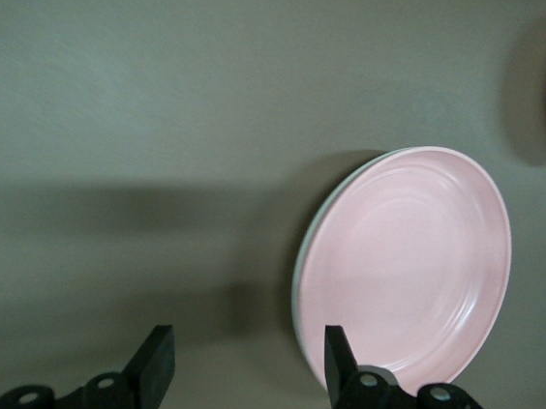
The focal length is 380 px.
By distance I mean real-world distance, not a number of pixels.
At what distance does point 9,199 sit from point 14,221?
0.012 m

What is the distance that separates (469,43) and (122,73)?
262 mm

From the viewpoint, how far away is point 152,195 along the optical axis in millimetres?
226

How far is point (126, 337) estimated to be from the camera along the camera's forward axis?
23.2 cm

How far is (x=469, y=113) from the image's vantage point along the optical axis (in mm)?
306

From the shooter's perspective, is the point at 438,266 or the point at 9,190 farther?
the point at 438,266

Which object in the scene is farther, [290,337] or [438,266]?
[438,266]

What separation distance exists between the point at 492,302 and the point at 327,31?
10.36 inches

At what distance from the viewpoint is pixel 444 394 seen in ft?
0.335

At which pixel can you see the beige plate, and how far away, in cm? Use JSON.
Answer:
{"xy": [297, 277], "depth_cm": 25.0}

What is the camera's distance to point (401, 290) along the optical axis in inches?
11.69

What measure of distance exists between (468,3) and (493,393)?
35.9 centimetres

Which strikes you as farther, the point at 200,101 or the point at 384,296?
the point at 384,296

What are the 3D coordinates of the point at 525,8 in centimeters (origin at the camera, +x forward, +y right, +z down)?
(31.1, 21.2, -16.5)

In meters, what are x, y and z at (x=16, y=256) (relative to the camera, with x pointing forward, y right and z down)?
(0.204, -0.141, 0.029)

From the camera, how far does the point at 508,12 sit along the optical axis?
1.003 ft

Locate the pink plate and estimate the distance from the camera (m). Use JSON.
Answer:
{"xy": [414, 265], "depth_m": 0.298}

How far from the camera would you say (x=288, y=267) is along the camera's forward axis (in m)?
0.266

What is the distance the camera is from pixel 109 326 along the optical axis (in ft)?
0.746
